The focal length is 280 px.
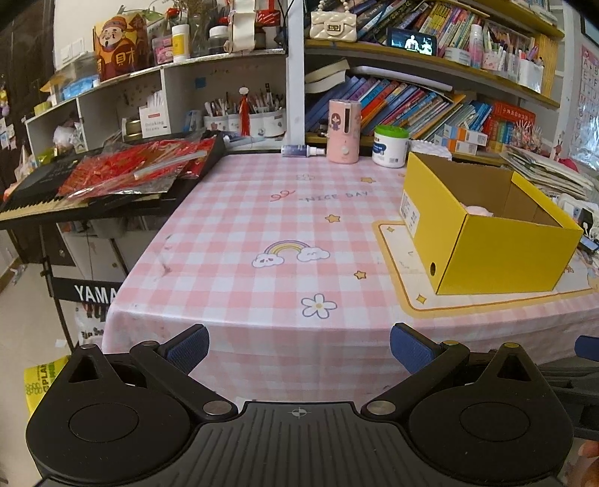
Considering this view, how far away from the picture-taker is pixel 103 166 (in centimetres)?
59.5

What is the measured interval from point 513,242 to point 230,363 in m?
0.388

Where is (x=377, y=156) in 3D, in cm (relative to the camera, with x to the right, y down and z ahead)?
(20.3, -27.0, 69.1)

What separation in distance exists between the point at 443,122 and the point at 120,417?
0.990m

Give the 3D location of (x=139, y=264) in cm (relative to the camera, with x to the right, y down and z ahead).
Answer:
(-24.5, 0.9, 37.6)

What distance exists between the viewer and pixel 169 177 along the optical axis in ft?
1.635

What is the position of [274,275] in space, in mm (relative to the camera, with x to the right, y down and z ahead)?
(-34, 21, 362)

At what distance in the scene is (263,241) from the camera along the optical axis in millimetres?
420

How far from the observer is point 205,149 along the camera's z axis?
0.630 metres

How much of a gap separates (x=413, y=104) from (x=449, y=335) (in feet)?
2.428

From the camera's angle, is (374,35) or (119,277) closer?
(374,35)

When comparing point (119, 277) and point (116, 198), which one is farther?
point (119, 277)

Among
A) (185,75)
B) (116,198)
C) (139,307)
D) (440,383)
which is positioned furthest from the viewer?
(185,75)

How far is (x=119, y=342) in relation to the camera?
0.327 meters

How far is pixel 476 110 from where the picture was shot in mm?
714

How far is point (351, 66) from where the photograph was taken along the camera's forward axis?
69.4cm

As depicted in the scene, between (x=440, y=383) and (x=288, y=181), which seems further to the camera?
(x=288, y=181)

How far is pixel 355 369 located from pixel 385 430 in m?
0.308

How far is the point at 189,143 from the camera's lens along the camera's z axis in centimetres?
64.3

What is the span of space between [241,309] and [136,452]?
277 millimetres

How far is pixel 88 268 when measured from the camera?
3.839ft

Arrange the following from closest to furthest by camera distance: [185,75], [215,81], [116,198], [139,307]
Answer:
[139,307] < [116,198] < [185,75] < [215,81]

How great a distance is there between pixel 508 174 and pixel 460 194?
0.402 feet
